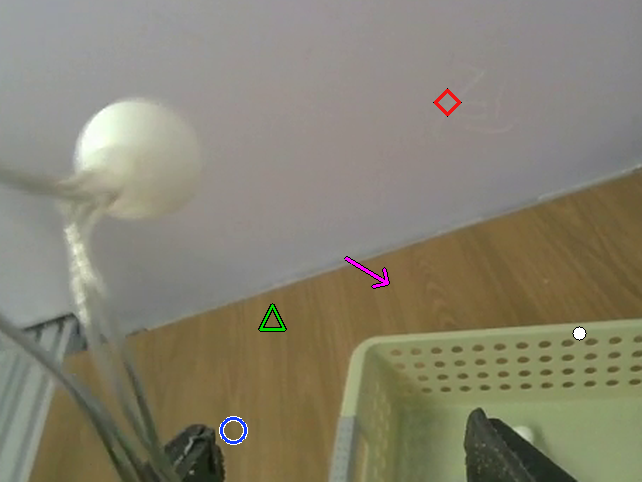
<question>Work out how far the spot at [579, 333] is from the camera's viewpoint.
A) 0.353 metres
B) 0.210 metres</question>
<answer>A) 0.353 metres</answer>
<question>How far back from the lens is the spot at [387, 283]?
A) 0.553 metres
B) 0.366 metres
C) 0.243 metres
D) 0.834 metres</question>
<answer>A) 0.553 metres</answer>
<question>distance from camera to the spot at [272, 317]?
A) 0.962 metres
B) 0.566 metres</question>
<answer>B) 0.566 metres</answer>
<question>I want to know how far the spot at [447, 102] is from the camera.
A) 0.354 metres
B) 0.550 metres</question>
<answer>B) 0.550 metres</answer>
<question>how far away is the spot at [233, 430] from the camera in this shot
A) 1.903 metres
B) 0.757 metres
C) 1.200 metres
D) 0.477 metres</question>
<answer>D) 0.477 metres</answer>
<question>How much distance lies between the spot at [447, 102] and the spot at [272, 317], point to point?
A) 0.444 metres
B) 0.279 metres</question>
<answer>B) 0.279 metres</answer>
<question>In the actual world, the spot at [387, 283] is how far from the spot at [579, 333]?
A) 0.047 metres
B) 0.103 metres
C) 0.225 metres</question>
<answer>C) 0.225 metres</answer>
